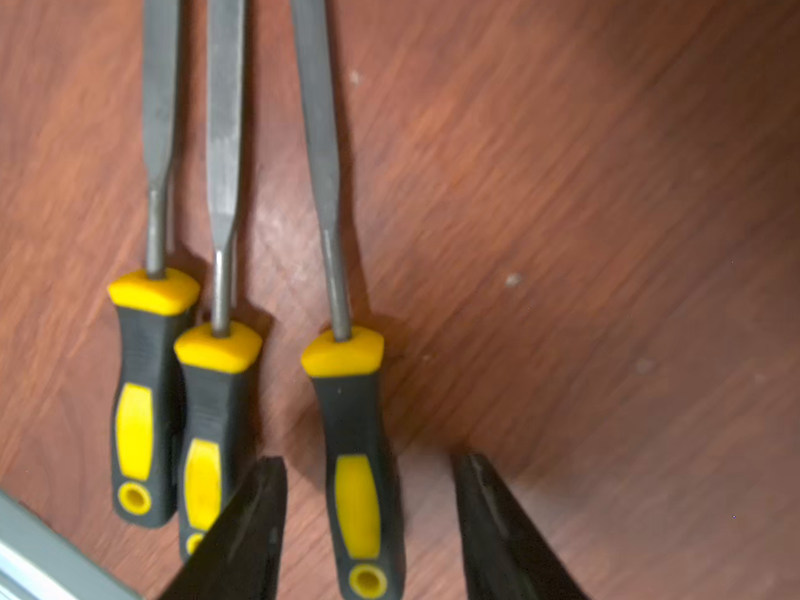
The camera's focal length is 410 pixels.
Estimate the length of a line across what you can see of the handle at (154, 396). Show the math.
True span ≈ 5.7 cm
Endpoints: (153, 280), (157, 526)
Span in the image = sqrt((157 - 153)^2 + (526 - 280)^2) = 246 px
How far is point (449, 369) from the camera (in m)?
0.090
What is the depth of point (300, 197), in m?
0.084
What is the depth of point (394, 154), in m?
0.080
